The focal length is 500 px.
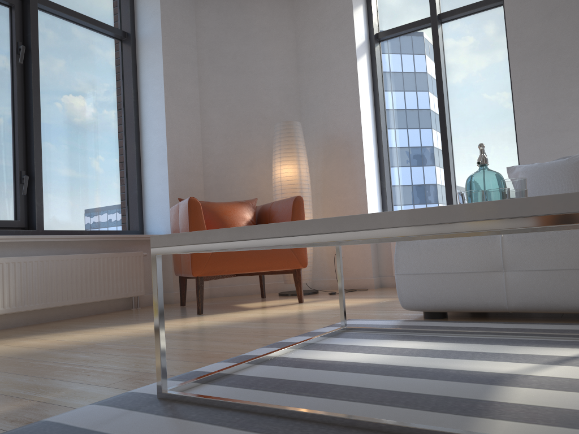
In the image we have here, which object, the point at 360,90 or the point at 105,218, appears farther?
the point at 360,90

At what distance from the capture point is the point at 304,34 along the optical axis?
5011 mm

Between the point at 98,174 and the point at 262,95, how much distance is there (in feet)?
5.67

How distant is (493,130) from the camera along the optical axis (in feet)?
14.6

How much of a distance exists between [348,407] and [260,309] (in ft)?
7.63

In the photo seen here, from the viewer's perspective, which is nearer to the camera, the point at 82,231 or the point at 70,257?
the point at 70,257

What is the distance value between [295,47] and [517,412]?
179 inches

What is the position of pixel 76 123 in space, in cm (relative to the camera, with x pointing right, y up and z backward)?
(-179, 78, -419)

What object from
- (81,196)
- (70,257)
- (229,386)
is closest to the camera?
(229,386)

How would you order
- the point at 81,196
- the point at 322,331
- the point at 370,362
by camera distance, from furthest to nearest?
1. the point at 81,196
2. the point at 322,331
3. the point at 370,362

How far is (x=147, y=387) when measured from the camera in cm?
146

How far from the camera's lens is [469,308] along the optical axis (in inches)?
91.9

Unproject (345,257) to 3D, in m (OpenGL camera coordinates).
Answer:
(0.53, -0.38, -4.70)

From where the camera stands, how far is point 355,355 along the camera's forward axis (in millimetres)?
1714

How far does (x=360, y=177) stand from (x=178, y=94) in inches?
72.2

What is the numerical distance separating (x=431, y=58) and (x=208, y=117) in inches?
86.5

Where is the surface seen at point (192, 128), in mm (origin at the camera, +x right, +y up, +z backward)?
(-908, 829, -4697)

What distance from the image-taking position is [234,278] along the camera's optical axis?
4.75 meters

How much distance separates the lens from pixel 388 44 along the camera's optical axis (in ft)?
16.5

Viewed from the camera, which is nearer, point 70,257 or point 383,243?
point 70,257

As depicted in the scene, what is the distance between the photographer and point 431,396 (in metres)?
1.20

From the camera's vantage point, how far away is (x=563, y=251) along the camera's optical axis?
2106 millimetres

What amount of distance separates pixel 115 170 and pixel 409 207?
2.76 m
